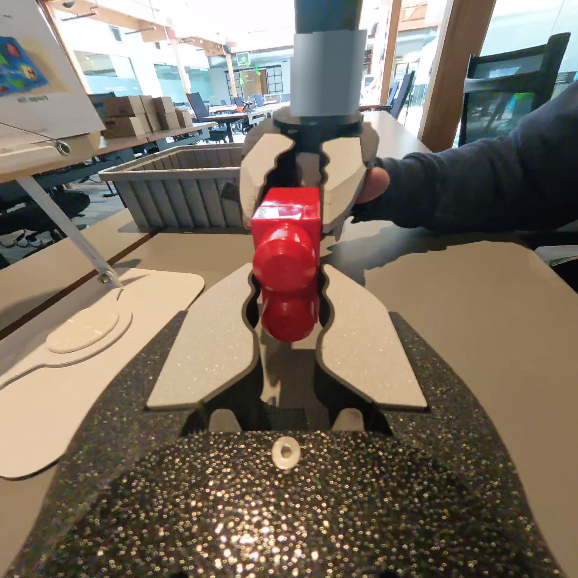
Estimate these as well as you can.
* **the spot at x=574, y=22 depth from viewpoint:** 225.1cm.
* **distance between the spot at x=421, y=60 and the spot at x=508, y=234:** 565.8cm.
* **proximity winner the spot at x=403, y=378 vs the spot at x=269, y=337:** The spot at x=403, y=378.
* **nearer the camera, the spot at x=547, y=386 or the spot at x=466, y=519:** The spot at x=466, y=519.
